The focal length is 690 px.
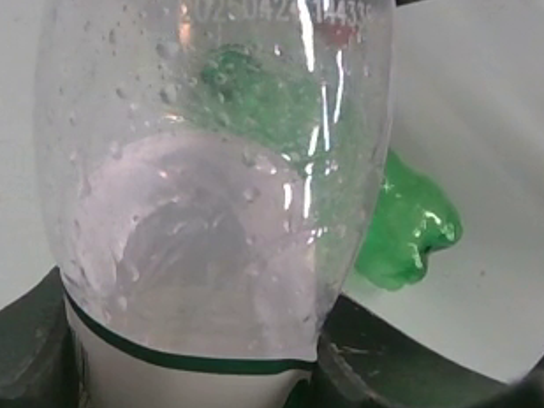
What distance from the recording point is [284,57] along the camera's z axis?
0.076 meters

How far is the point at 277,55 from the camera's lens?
0.250ft

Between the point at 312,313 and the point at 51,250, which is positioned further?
the point at 51,250

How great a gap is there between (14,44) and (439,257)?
27.0cm

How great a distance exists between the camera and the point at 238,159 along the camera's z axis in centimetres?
7.6

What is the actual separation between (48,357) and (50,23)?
33.3cm

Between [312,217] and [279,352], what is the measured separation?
0.054 feet

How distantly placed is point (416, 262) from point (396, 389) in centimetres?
28.2

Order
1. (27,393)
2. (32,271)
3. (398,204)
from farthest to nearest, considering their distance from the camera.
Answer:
(398,204) → (32,271) → (27,393)

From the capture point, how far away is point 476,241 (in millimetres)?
427

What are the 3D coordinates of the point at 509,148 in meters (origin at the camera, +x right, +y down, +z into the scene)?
(0.154, -0.037, 0.467)

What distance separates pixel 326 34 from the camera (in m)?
0.078

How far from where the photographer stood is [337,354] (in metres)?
0.087

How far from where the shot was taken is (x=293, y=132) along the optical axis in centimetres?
7.8

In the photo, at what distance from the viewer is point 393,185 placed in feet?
1.189

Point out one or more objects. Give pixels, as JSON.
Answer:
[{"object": "slim clear bottle", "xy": [217, 92]}]

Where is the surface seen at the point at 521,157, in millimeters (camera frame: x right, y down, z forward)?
(162, -31, 467)

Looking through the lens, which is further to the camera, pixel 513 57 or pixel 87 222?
pixel 513 57
